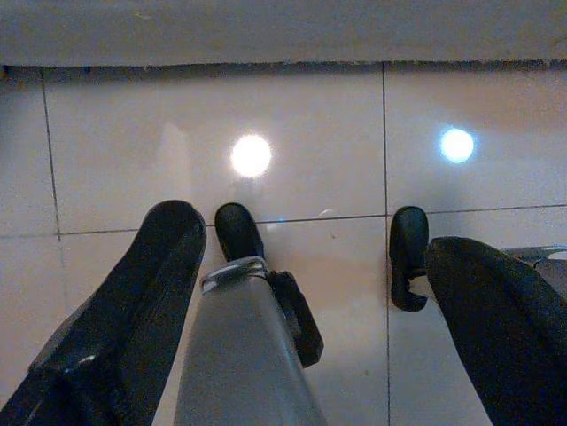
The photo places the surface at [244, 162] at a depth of twenty-four inches.
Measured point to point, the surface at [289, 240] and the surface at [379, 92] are twelve inches apart.
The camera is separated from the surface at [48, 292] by twenty-four inches.
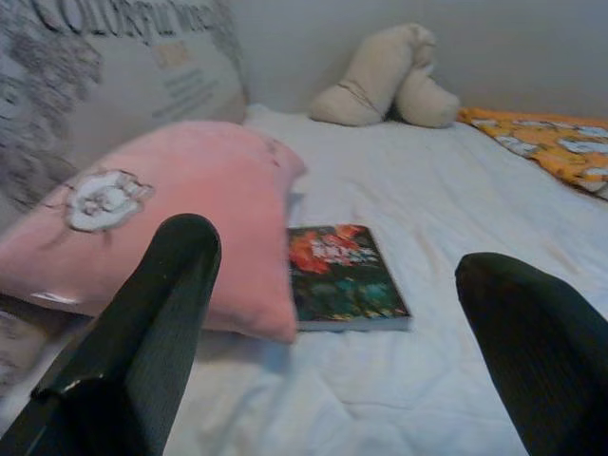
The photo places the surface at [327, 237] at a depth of twenty-two inches.
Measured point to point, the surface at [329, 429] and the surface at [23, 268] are eleven inches apart.
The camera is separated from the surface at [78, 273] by twelve inches.
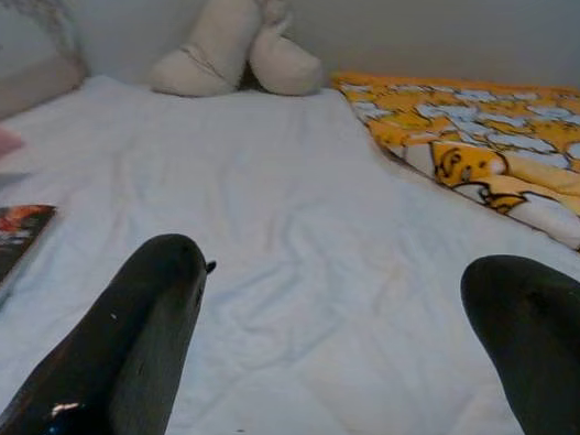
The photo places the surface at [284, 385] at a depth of fourteen inches.
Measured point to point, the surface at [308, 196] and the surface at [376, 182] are five inches apart.
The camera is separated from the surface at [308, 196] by twenty-six inches.
